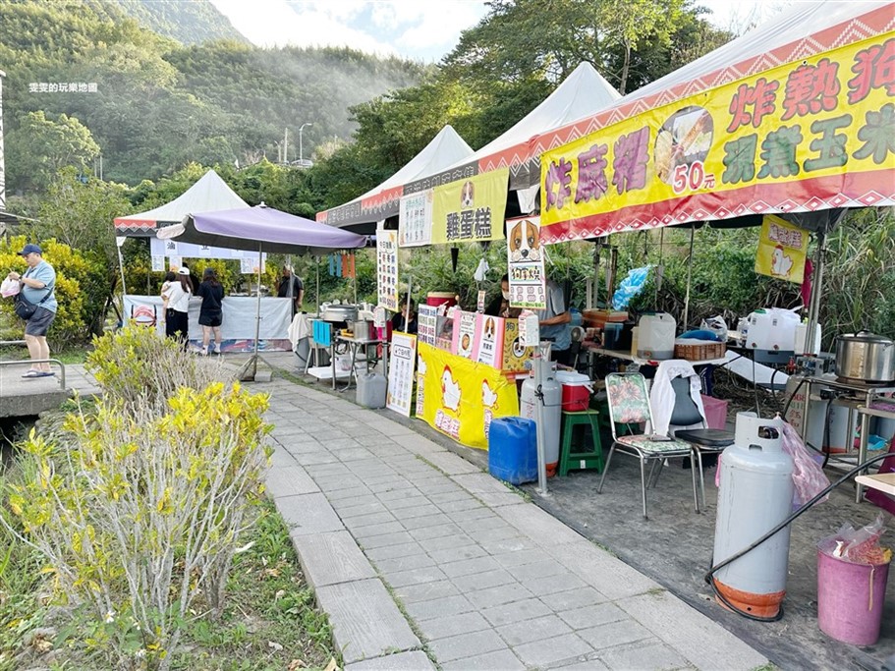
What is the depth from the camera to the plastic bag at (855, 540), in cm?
275.8
